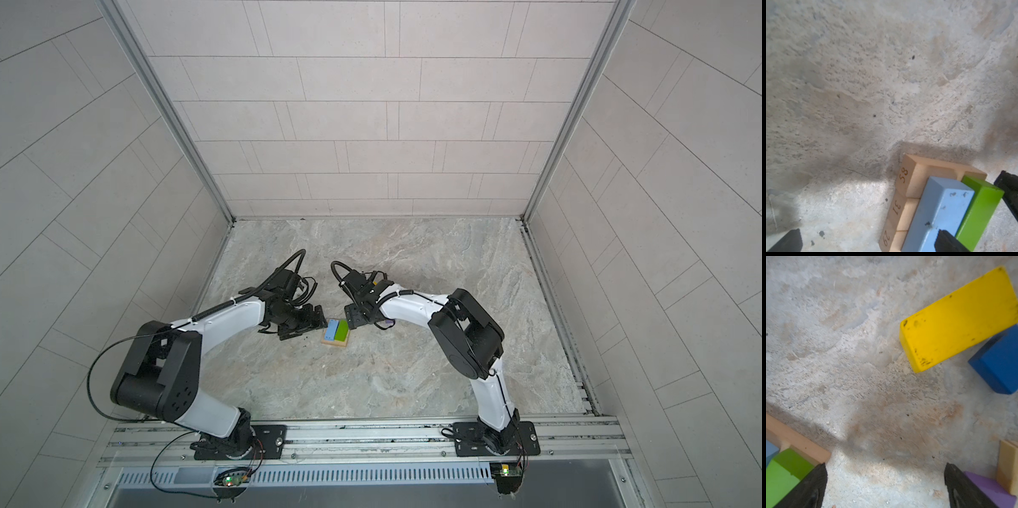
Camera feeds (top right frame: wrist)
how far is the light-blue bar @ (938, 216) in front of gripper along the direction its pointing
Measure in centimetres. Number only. 1.2
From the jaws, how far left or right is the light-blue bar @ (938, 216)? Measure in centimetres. right 4.5
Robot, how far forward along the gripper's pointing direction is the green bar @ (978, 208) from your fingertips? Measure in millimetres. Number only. 23
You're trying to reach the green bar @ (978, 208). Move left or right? right
